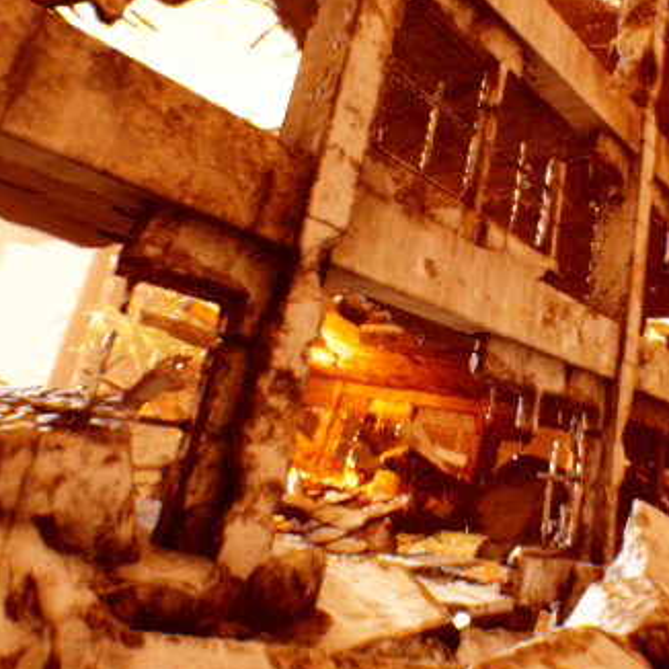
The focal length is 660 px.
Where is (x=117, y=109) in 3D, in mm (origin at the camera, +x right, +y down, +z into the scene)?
(-1148, -1242, 3680)

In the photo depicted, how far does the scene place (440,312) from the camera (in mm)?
5625

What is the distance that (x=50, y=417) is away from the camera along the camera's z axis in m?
3.98

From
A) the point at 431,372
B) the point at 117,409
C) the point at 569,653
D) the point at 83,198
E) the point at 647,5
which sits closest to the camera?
the point at 569,653

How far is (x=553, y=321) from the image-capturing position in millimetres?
6696

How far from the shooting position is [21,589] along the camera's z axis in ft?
10.8

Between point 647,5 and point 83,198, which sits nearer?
point 83,198

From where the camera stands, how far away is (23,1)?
334cm

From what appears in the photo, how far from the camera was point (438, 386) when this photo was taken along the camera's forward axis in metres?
15.5

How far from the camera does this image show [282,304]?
14.5 feet

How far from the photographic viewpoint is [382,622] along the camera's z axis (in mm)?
5085

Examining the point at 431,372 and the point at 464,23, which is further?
the point at 431,372

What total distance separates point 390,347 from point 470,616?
5.99 m

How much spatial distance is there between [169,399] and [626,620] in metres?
16.0

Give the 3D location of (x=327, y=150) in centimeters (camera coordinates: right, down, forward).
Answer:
(-4, -129, 452)

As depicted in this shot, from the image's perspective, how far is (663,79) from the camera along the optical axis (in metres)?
11.0

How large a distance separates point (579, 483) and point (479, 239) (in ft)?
10.9

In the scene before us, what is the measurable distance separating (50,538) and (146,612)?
2.02 ft

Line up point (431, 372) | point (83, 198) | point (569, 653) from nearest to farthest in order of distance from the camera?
point (569, 653)
point (83, 198)
point (431, 372)

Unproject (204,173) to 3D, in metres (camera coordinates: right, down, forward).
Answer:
(-0.76, -0.99, 4.03)

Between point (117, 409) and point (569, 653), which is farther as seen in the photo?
point (117, 409)

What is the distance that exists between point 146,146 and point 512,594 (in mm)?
5312

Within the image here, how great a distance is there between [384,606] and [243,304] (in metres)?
2.59
